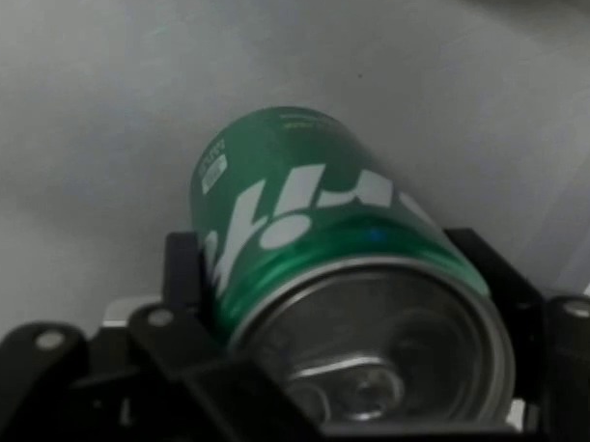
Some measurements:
**What is the distance between the green soda can at (x=301, y=193) and the surface at (x=306, y=351), measured point to point?**
Straight line: 3.5 centimetres.

**So how far away from us is the surface at (x=193, y=360) in this picture?**
It's roughly 10.7 centimetres from the lens.

**Checking: how far is the surface at (x=577, y=249) from the surface at (x=303, y=164)?**
Around 13.9 centimetres, point to point.

**From the camera, how far is the green soda can at (x=301, y=193)?**
Estimated at 15.1 centimetres.

**Pick the nearer of the surface at (x=303, y=164) and the surface at (x=577, y=249).**
I'd say the surface at (x=303, y=164).

